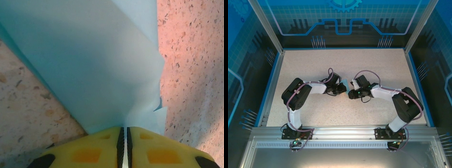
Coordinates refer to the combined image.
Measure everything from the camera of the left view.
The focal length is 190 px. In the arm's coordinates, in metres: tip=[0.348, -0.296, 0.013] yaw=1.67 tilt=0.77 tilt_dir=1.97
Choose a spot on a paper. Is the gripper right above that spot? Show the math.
Paper: at (88, 47)
Spot straight below the gripper: (122, 133)
Error right in the picture ~ -0.019 m
Error up in the picture ~ 0.046 m
Picture right, in the arm's axes = (cos(yaw), sin(yaw)) = (cos(1.67), sin(1.67)) = (-0.099, 0.995)
Picture up, in the arm's axes = (-sin(yaw), cos(yaw)) = (-0.995, -0.099)
Move = error right * picture right + error up * picture up = -0.019 * (-0.099, 0.995) + 0.046 * (-0.995, -0.099) = (-0.044, -0.023) m
Target = tip + move = (0.348, -0.296) + (-0.044, -0.023) = (0.304, -0.319) m
Length of the move = sqrt((-0.044)**2 + (-0.023)**2) = 0.050 m
Lined up (within 0.02 m)? 0.050 >= 0.02, so no
